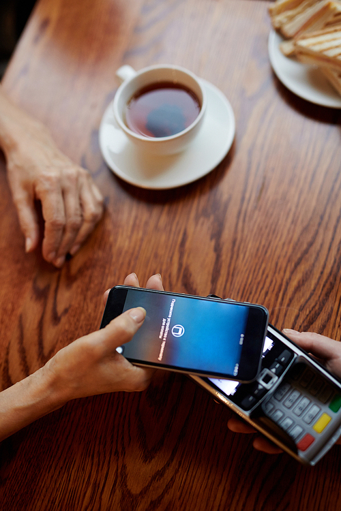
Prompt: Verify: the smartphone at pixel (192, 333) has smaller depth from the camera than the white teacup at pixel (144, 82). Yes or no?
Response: Yes.

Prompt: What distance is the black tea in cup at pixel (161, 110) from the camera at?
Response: Roughly 17.0 inches.

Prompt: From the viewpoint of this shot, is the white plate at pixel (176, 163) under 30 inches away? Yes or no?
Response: Yes.

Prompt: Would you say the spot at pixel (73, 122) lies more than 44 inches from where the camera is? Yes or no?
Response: No.

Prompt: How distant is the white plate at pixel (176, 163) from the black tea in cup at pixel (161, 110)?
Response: About 2.3 inches apart.

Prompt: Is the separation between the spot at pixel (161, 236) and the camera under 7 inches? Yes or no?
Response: No.

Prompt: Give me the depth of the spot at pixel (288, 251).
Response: Roughly 16.0 inches.

